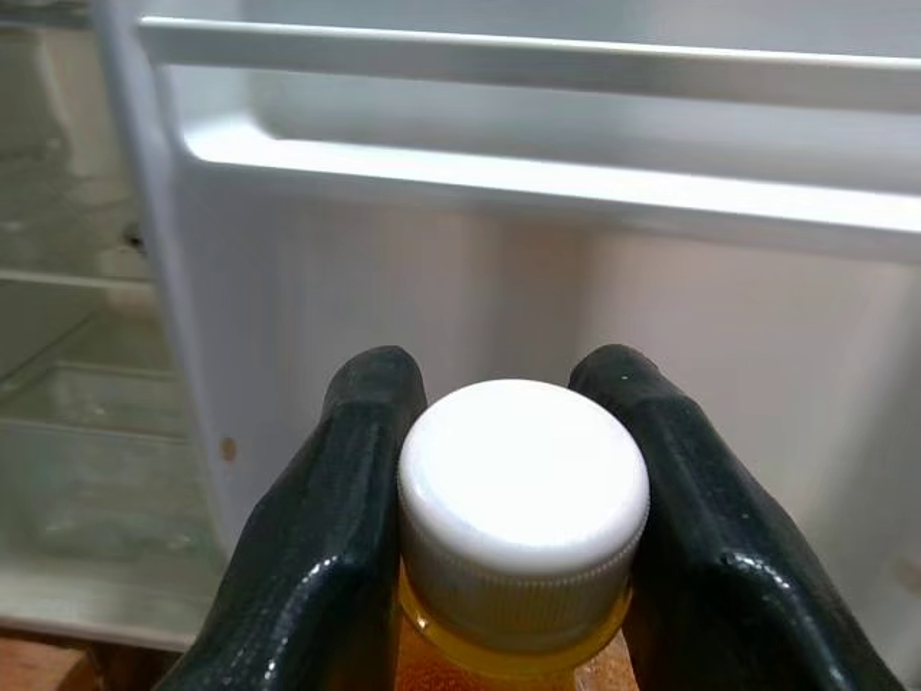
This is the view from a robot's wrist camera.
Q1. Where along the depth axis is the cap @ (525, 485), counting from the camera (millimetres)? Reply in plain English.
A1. The range from the camera to the cap @ (525, 485) is 63 millimetres.

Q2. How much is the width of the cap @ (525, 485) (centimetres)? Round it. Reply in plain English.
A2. The cap @ (525, 485) is roughly 3 centimetres across.

